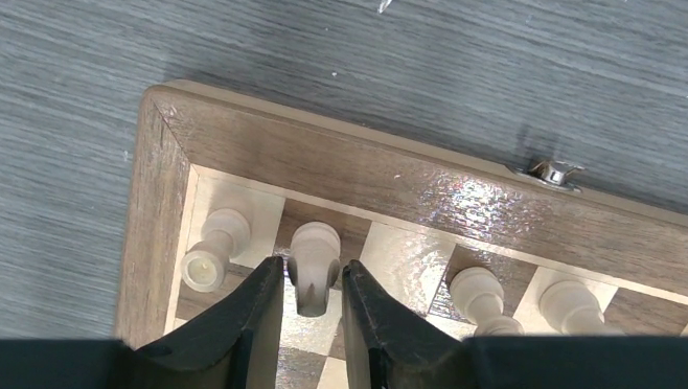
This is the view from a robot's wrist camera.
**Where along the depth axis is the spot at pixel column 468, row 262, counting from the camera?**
161mm

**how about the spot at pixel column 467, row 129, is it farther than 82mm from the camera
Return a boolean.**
true

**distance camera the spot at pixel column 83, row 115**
170mm

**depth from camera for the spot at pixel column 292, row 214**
156mm

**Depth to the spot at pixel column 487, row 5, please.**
158mm

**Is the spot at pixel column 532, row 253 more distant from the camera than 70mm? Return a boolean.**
true

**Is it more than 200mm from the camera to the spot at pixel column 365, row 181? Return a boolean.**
false

